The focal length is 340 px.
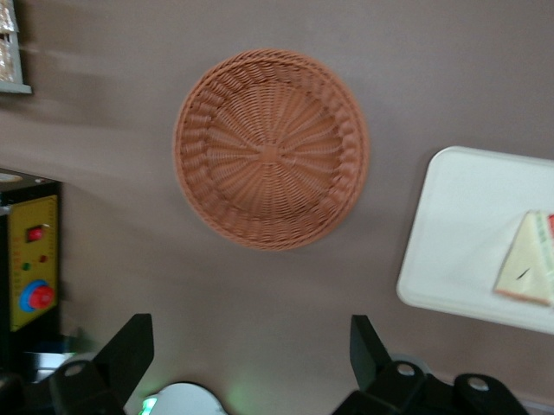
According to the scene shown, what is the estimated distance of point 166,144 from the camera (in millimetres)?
570

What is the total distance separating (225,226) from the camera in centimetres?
54.3

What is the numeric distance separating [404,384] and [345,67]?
1.600 feet

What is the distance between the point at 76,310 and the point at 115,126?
0.39 metres

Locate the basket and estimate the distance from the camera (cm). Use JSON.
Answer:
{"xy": [271, 149], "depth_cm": 53.3}

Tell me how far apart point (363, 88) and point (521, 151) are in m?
0.25

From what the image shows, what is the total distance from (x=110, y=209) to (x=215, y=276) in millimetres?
228

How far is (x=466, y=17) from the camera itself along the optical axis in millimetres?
463

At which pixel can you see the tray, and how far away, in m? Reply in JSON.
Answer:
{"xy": [460, 226], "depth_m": 0.528}

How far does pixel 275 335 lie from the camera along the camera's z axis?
2.057ft

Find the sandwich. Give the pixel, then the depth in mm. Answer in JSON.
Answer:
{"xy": [529, 269], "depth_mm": 527}

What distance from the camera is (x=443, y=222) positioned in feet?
1.74

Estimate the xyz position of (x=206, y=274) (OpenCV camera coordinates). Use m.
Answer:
(-0.134, 0.115, 0.617)

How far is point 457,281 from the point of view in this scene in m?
0.55

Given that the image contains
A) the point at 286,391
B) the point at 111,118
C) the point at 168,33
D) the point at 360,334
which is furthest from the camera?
the point at 286,391

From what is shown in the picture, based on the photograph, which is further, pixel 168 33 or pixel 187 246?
pixel 187 246

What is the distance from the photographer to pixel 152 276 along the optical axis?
0.64 metres

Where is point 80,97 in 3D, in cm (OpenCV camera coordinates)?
(-34.2, -19.8, 57.3)

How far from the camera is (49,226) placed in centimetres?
60.3

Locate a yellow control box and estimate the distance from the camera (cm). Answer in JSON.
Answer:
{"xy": [29, 273], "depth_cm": 57.8}

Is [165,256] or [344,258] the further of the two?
[165,256]
